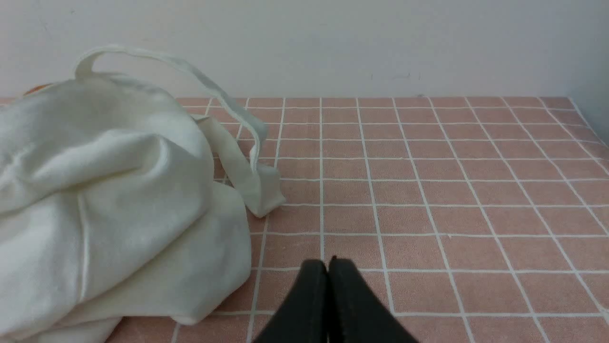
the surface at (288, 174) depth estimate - 43.1 cm
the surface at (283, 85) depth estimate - 55.9 cm
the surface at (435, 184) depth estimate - 42.9 cm
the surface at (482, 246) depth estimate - 36.1 cm
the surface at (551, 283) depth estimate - 33.1 cm
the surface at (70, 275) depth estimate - 22.6 cm
